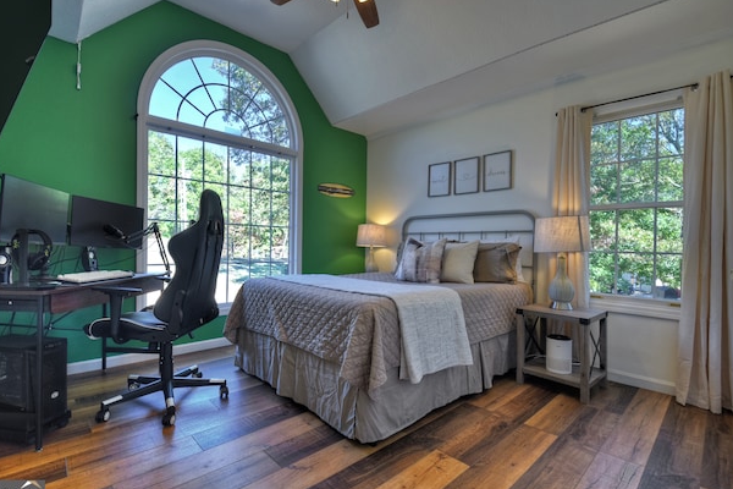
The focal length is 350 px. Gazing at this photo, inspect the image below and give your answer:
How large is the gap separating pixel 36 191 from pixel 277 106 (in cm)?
245

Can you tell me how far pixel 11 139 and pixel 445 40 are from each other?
10.9 feet

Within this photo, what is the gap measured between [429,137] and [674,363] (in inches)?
117

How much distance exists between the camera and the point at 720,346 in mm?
2219

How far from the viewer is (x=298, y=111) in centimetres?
407

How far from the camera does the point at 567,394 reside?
247cm

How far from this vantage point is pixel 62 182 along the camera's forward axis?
2.55m

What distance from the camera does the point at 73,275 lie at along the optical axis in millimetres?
2094

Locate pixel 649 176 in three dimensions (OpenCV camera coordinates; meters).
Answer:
(2.17, -0.52, 2.71)

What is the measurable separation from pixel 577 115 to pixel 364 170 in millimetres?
2601

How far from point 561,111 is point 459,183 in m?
1.11

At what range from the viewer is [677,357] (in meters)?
2.45

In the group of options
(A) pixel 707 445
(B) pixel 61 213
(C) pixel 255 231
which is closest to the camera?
(A) pixel 707 445

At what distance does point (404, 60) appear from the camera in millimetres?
3256

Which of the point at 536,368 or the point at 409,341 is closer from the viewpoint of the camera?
the point at 409,341

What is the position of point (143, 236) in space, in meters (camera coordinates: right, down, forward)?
(-1.87, -0.07, 2.84)

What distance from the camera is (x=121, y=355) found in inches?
111

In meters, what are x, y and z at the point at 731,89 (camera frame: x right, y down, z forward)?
(2.31, -0.98, 2.25)

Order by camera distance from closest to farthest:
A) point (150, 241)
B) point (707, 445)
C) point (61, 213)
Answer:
1. point (707, 445)
2. point (61, 213)
3. point (150, 241)

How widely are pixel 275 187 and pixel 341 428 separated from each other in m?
2.80

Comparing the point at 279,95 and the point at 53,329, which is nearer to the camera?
the point at 53,329

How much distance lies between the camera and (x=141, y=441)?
1.73 meters

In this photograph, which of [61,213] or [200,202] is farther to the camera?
[61,213]
